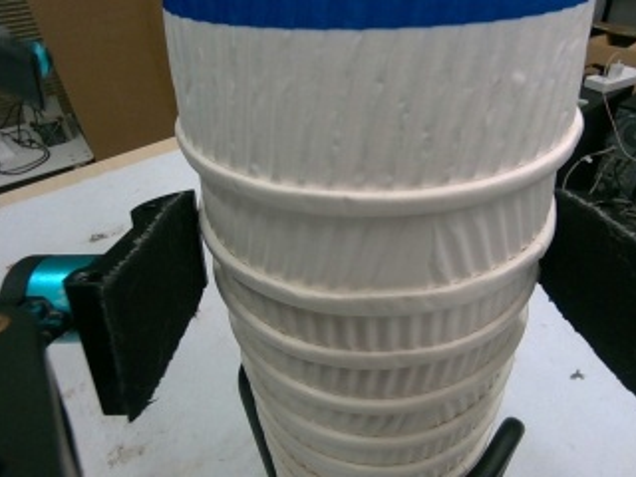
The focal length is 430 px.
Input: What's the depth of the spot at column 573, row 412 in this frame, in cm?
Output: The spot at column 573, row 412 sits about 25.8 centimeters away.
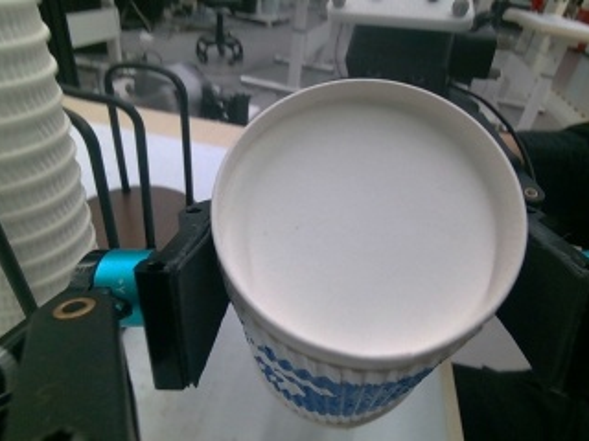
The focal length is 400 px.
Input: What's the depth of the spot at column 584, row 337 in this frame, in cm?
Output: The spot at column 584, row 337 sits about 6.9 centimeters away.
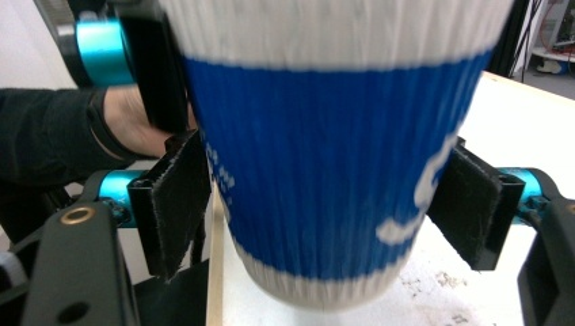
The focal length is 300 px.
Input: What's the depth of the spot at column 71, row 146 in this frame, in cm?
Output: The spot at column 71, row 146 sits about 25.8 centimeters away.
